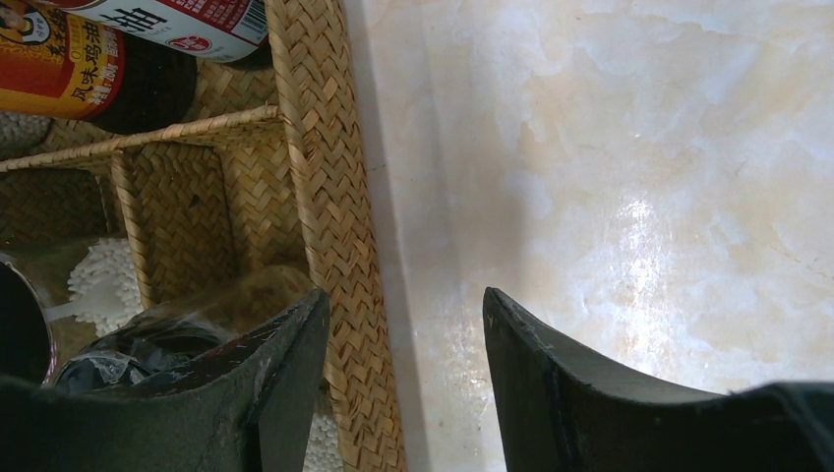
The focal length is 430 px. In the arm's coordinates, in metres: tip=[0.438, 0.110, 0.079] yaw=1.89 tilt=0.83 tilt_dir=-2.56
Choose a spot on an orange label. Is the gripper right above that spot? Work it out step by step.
Orange label: at (62, 51)
Where the gripper would land: (441, 271)
Gap right in the image ≈ -0.129 m
Gap up in the image ≈ 0.089 m
Image right, in the arm's axes = (cos(yaw), sin(yaw)) = (cos(1.89), sin(1.89)) = (-0.314, 0.949)
Image up, in the arm's axes = (-sin(yaw), cos(yaw)) = (-0.949, -0.314)
Move = gap right · image right + gap up · image up = -0.129 · (-0.314, 0.949) + 0.089 · (-0.949, -0.314) = (-0.044, -0.150) m
Goal = tip + move = (0.438, 0.110) + (-0.044, -0.150) = (0.394, -0.040) m
Length of the move = √((-0.044)² + (-0.150)²) = 0.156 m
Lined up (within 0.02 m)? 0.156 ≥ 0.02, so no
